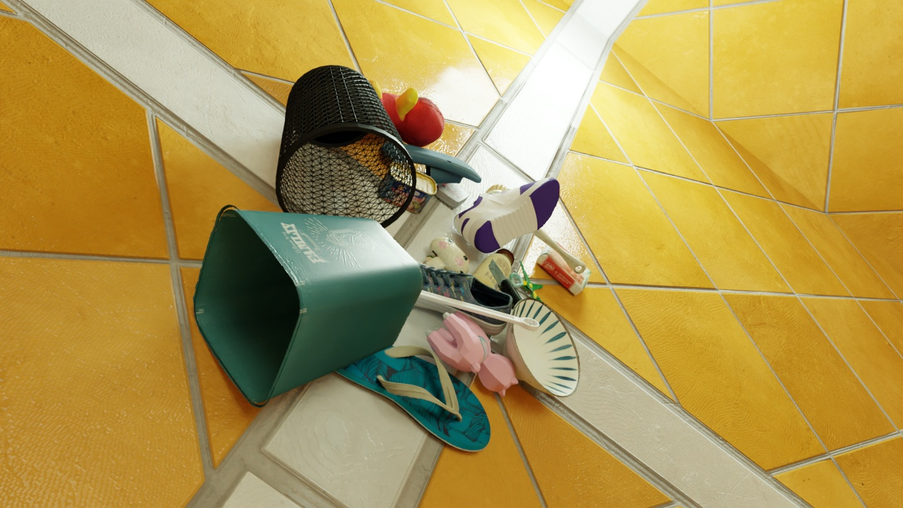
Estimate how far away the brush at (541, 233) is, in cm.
134.8
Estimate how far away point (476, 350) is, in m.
0.983
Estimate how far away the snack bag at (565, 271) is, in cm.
137.5
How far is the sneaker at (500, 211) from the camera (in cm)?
129.4
